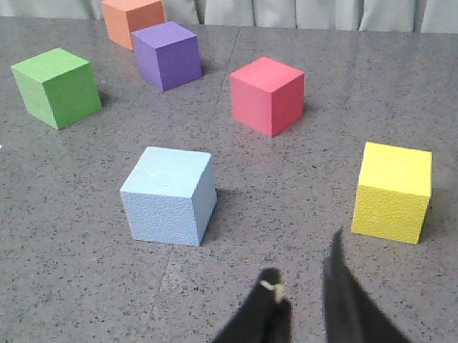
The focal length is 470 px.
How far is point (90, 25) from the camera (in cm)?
76.1
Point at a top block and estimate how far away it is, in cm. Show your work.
Position in the image: (132, 11)
Edges: (106, 27), (163, 13)
Size in pixels = √((163 - 106)² + (27 - 13)²) = 59 px
Physical size ≈ 8.8 cm
Depth = focal length · physical size / size in pixels = 470 · 8.8 / 59 = 70.1 cm
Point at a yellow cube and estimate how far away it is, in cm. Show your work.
Position in the image: (393, 191)
Edges: (386, 238), (401, 147)
Size in pixels = √((401 - 386)² + (238 - 147)²) = 92 px
Physical size ≈ 8.3 cm
Depth = focal length · physical size / size in pixels = 470 · 8.3 / 92 = 42.4 cm
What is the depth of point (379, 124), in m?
0.571
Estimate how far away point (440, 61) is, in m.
0.704
